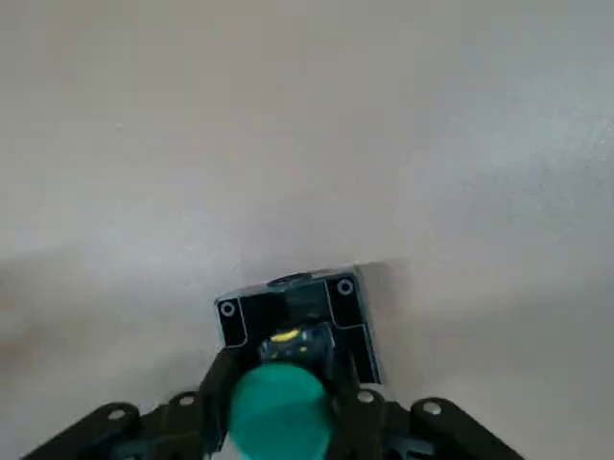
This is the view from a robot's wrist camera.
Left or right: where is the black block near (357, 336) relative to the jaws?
Right, that's it.
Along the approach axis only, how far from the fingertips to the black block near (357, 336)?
Roughly 1.2 centimeters ahead of the tips.
